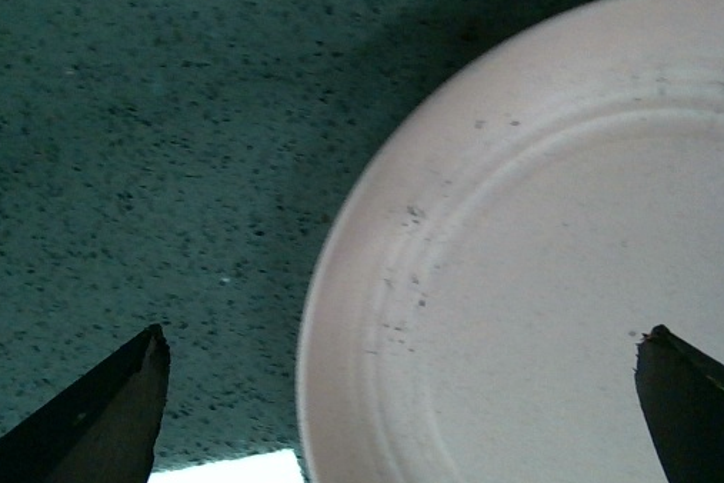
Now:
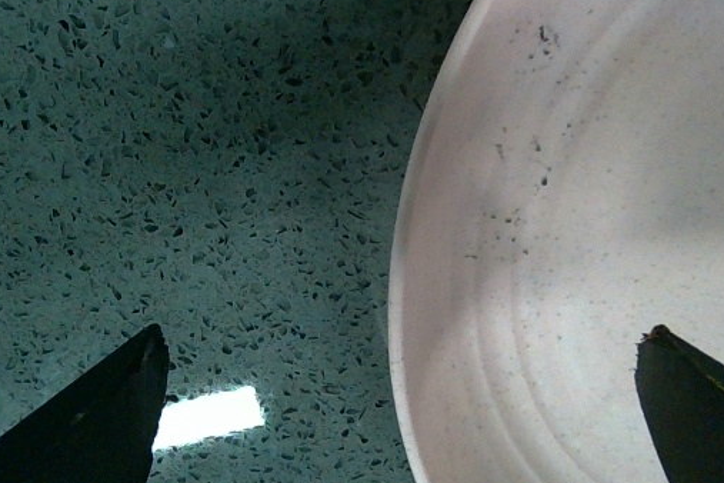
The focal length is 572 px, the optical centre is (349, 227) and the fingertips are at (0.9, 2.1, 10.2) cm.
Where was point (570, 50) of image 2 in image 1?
[433, 220]
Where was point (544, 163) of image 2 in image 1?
[421, 291]
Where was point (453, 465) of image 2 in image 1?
out of view
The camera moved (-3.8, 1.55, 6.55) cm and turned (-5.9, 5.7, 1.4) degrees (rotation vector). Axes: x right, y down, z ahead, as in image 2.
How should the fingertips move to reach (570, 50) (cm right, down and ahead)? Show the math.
In image 1: (433, 220)
Lens distortion: small
Without the rotation = (433, 220) rotated by (5.9, -5.7, -1.4) degrees = (375, 160)
Parallax in x = 375 - 570 = -195 px
Pixels from centre = 375 - 349 = 26 px
Depth = (focal length * move right - pixels from centre * move ahead) / parallax = (572 * (-3.8) - 26 * 6.55) / (-195) = (-2173.6 - 170.3) / (-195) = -2343.9 / (-195) = 12.0 cm
Right of the camera = (x - centre x) * depth / focal length = (570 - 349) * 12.0 / 572 = 4.6 cm
Down from the camera = (y - centre y) * depth / focal length = (50 - 227) * 12.0 / 572 = -3.7 cm
Offset = (right, down, depth) - fingertips = (4.6, -3.7, 12.0) - (0.9, 2.1, 10.2) = (3.7, -5.8, 1.8) cm
Between the fingers? no
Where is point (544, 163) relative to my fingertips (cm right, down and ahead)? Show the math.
In image 1: (421, 291)
Lens distortion: small
Without the rotation = (421, 291) rotated by (5.9, -5.7, -1.4) degrees = (364, 230)
Parallax in x = 364 - 544 = -180 px
Pixels from centre = 364 - 349 = 15 px
Depth = (focal length * move right - pixels from centre * move ahead) / parallax = (572 * (-3.8) - 15 * 6.55) / (-180) = (-2173.6 - 98.25) / (-180) = -2271.85 / (-180) = 12.6 cm
Right of the camera = (x - centre x) * depth / focal length = (544 - 349) * 12.6 / 572 = 4.3 cm
Down from the camera = (y - centre y) * depth / focal length = (163 - 227) * 12.6 / 572 = -1.4 cm
Offset = (right, down, depth) - fingertips = (4.3, -1.4, 12.6) - (0.9, 2.1, 10.2) = (3.4, -3.5, 2.4) cm
Between the fingers? no
